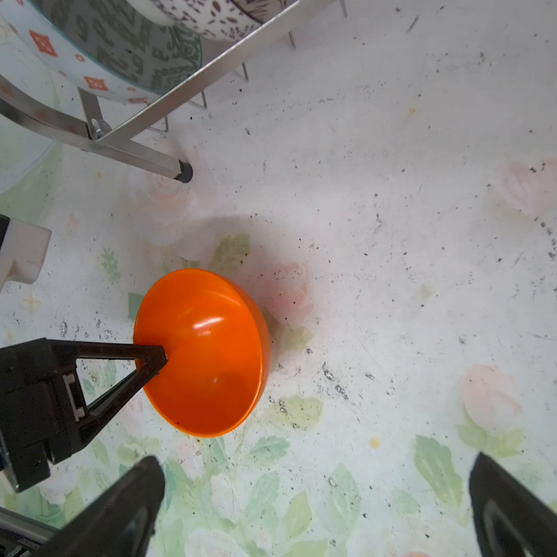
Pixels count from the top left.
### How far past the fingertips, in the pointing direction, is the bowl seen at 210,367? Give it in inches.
About 5.6 in.

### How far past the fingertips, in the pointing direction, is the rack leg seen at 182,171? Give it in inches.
About 8.6 in.

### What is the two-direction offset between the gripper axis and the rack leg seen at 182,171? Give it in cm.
10.9 cm to the left, 5.7 cm up.

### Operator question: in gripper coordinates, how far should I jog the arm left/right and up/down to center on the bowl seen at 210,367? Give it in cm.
8.3 cm to the left, 7.8 cm down.

